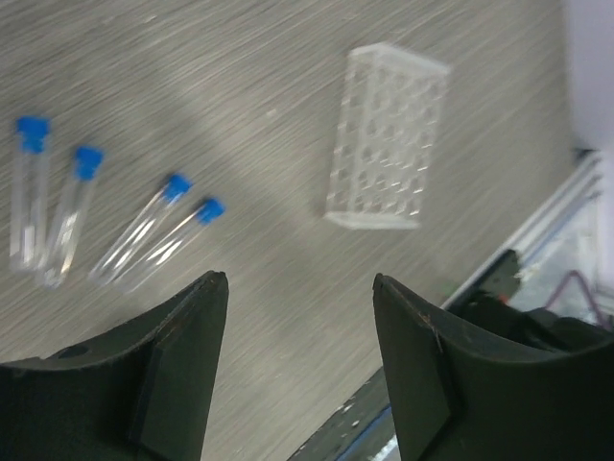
The real-world width of the blue-capped tube near x=158, y=208 is close to 1.4 cm.
In the real world, the longest dimension of the blue cap near x=33, y=129 is about 1.9 cm.
The estimate for the length of the blue-capped tube near x=158, y=208 is 8.5 cm.
Relative to the camera, the blue cap near x=33, y=129 sits at a depth of 19.1 cm.
